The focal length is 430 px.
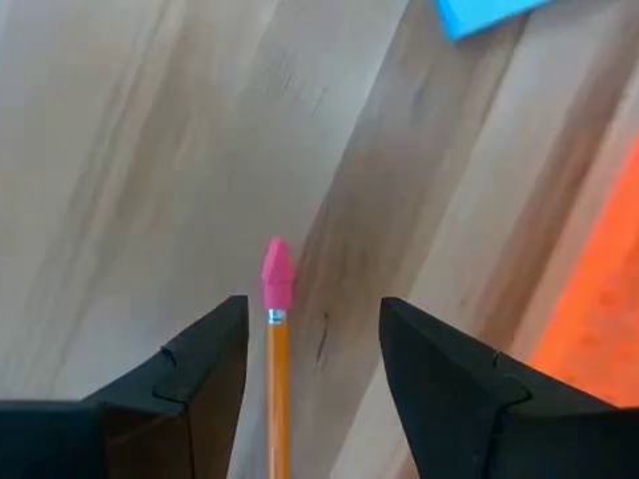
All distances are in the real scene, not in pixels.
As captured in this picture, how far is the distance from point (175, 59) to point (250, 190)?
55 millimetres

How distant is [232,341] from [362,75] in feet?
0.379

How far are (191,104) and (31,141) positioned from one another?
0.060 metres

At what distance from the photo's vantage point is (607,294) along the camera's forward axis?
16.9 cm

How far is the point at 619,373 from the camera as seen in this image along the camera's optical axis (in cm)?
17.0

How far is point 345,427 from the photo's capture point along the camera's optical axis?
0.162 meters

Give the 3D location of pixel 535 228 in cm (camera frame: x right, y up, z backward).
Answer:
(8.0, 0.4, -16.6)

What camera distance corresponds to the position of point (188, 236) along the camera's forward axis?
0.154 metres

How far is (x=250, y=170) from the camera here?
156mm

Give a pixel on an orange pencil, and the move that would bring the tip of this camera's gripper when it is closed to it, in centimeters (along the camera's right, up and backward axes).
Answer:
[278,399], offset (-1.6, -3.9, -4.8)

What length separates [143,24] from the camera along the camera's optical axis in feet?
0.494

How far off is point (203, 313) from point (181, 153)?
0.059 m

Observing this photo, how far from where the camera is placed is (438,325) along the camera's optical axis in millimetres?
90

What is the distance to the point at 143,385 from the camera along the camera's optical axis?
6.0 cm

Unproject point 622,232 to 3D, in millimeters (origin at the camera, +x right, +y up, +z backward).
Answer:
(112, 3, -168)
